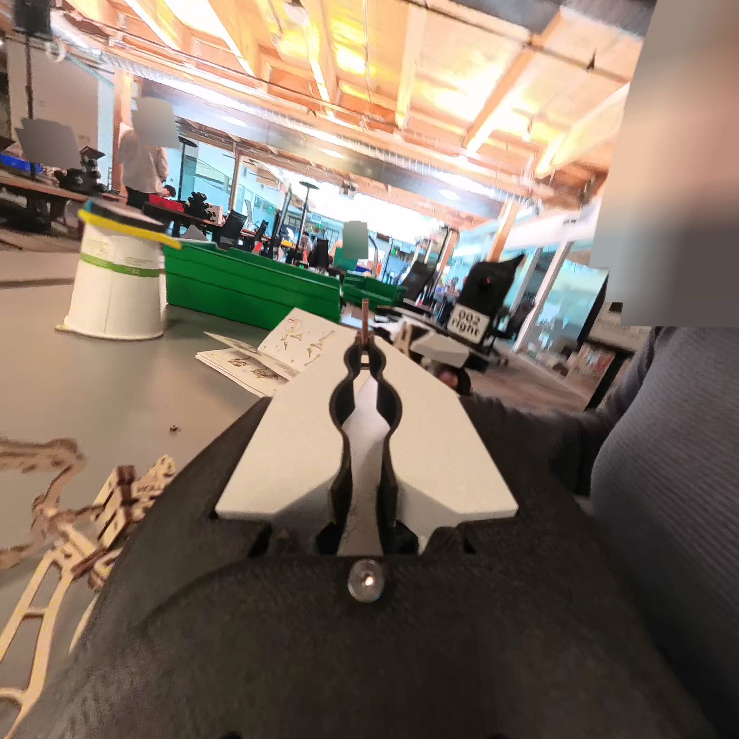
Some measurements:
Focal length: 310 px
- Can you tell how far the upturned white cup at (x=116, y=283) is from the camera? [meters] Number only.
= 0.325
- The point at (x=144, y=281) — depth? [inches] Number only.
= 13.5
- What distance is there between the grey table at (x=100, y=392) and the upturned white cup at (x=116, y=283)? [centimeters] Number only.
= 14.2
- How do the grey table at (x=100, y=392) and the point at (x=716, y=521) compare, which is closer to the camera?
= point at (x=716, y=521)
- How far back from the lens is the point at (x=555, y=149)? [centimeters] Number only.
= 474.9
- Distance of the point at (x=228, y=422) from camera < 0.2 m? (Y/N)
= N
